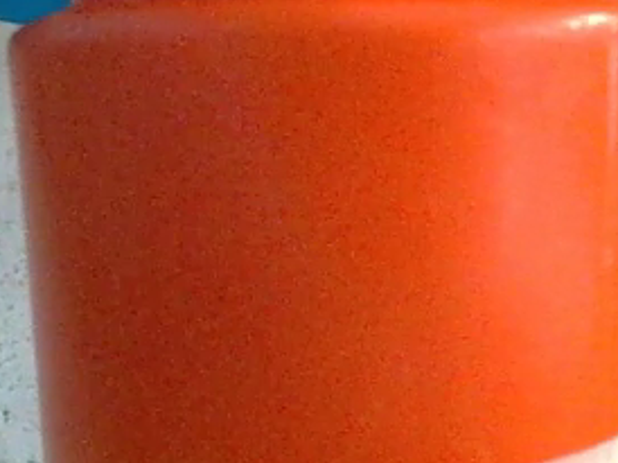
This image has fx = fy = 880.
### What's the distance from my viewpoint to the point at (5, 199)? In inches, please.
18.5 in or so.

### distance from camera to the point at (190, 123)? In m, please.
Looks like 0.050 m.

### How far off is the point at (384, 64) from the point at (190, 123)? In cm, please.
approx 1.1 cm

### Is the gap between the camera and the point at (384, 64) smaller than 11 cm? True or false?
true

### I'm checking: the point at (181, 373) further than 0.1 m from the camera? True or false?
false

